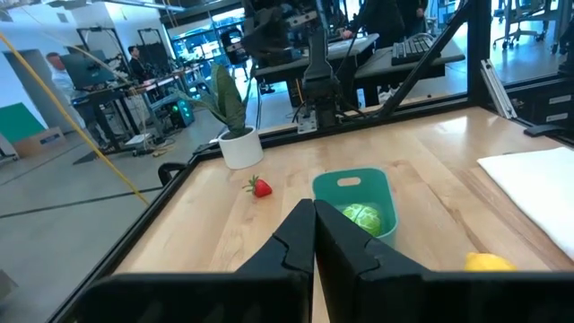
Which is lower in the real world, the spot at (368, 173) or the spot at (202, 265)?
the spot at (202, 265)

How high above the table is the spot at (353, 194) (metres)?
0.024 m

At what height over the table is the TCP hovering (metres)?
0.203 m

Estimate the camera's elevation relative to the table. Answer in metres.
0.268 m

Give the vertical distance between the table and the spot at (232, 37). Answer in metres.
0.273 m

